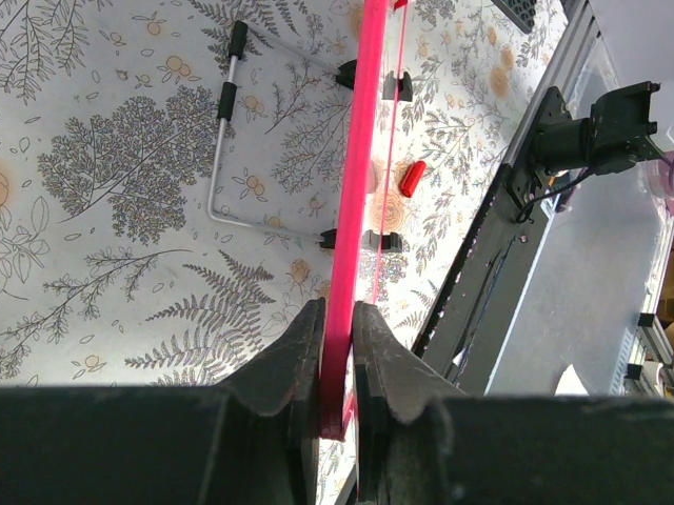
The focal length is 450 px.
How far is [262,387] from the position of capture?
77 millimetres

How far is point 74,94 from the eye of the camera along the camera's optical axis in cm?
27.5

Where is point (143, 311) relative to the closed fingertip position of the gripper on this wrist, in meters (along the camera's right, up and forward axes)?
(-0.128, -0.019, 0.149)

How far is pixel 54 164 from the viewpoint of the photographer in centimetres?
26.9

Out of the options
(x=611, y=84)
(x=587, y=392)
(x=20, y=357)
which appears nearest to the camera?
(x=20, y=357)

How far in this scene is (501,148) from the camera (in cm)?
56.3

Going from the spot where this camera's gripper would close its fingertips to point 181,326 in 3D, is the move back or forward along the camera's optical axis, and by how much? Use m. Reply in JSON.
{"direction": "forward", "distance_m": 0.163}

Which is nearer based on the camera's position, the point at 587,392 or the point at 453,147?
the point at 453,147

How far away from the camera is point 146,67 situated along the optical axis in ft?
0.988

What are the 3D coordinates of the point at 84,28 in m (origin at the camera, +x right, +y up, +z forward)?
(-0.154, 0.137, 0.279)

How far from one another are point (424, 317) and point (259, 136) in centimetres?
24.8

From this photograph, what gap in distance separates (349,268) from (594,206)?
0.749 metres

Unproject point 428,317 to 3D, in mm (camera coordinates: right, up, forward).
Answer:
(96, -68, 473)

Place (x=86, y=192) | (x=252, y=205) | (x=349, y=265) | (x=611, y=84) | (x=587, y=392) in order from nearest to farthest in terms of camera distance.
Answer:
(x=349, y=265) → (x=86, y=192) → (x=252, y=205) → (x=587, y=392) → (x=611, y=84)

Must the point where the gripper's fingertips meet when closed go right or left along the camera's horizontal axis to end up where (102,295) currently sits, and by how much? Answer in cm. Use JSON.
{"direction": "left", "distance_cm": 14.7}

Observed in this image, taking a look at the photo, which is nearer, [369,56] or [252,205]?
[369,56]

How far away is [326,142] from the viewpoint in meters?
0.391

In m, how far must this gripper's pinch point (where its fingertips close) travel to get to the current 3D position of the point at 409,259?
0.314

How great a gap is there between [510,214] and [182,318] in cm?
42.4

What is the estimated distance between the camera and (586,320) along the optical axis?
705mm

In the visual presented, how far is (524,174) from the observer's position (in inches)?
22.77

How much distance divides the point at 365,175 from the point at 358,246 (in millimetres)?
19

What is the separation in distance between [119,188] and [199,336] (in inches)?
4.39

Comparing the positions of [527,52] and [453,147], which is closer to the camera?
[453,147]

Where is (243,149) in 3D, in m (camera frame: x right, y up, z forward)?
(-0.070, 0.077, 0.343)

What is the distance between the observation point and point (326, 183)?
15.35 inches

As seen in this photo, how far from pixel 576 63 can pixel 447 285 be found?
0.463 meters
